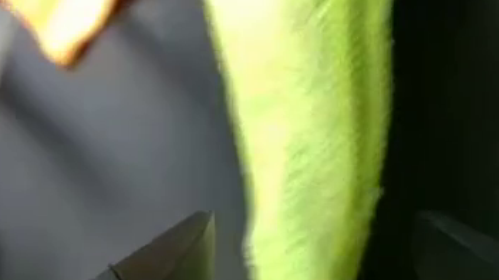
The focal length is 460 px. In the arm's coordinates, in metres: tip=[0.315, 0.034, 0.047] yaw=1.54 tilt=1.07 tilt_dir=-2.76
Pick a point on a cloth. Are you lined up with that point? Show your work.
Cloth: pixel (300, 177)
Going straight down, the gripper lands at: (311, 227)
Error right in the picture ≈ 0.006 m, ignoring height (the point only appears left of the landing spot because of the viewpoint)
Error up in the picture ≈ 0.006 m
Picture right, in the arm's axes = (cos(yaw), sin(yaw)) = (cos(1.54), sin(1.54)) = (0.031, 1.000)
Picture up, in the arm's axes = (-sin(yaw), cos(yaw)) = (-1.000, 0.031)
Move = error right × picture right + error up × picture up = 0.006 × (0.031, 1.000) + 0.006 × (-1.000, 0.031) = (-0.006, 0.006) m
Target = tip + move = (0.315, 0.034) + (-0.006, 0.006) = (0.309, 0.040) m
Distance to move = √((-0.006)² + 0.006²) = 0.008 m
Lined up (within 0.02 m)? 0.008 < 0.02, so yes
